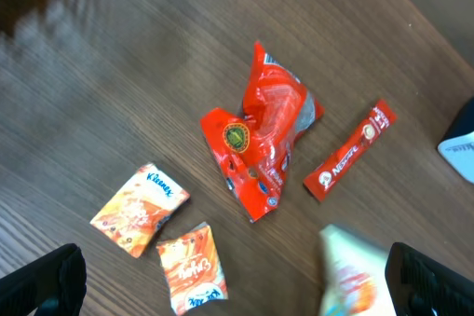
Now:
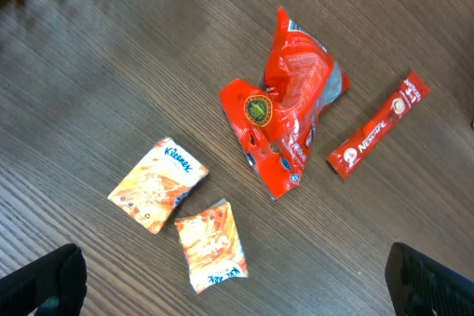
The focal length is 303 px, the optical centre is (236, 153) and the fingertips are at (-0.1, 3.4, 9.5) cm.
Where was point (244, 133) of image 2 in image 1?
[223, 159]
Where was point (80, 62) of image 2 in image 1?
[66, 91]
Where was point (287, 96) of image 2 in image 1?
[263, 124]
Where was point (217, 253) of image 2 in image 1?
[197, 275]
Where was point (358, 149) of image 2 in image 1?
[332, 172]
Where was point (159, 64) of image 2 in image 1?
[143, 93]
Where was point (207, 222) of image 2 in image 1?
[188, 245]
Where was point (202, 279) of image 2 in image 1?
[183, 302]
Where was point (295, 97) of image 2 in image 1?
[270, 125]
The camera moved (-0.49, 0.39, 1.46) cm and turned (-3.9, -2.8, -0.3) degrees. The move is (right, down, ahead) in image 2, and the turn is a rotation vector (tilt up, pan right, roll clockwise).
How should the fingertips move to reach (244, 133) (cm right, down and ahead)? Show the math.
Match in image 1: (223, 159)
Lens distortion: small
Without the rotation = (223, 159) rotated by (3.9, 2.8, 0.3) degrees = (238, 138)
Disparity in x = 238 − 244 = -6 px, too small to triangulate
Estimated depth ≈ 27.5 cm
Right of the camera = (x − centre x) × depth / focal length = (244 − 236) × 27.5 / 303 = 0.7 cm
Down from the camera = (y − centre y) × depth / focal length = (133 − 153) × 27.5 / 303 = -1.8 cm
From the fingertips = (right, down, depth) − fingertips = (0.7, -1.8, 27.5) − (-0.1, 3.4, 9.5) = (0.8, -5.2, 18.0) cm
If I closed now, would that point be between the fingertips? no
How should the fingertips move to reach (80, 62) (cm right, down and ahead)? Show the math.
Match in image 1: (66, 91)
Lens distortion: small
Without the rotation = (66, 91) rotated by (3.9, 2.8, 0.3) degrees = (83, 70)
Disparity in y = 70 − 62 = 8 px, too small to triangulate
Estimated depth ≈ 27.3 cm
Right of the camera = (x − centre x) × depth / focal length = (80 − 236) × 27.3 / 303 = -14.1 cm
Down from the camera = (y − centre y) × depth / focal length = (62 − 153) × 27.3 / 303 = -8.2 cm
From the fingertips = (right, down, depth) − fingertips = (-14.1, -8.2, 27.3) − (-0.1, 3.4, 9.5) = (-14.0, -11.6, 17.8) cm
If I closed now, would that point be between the fingertips? no
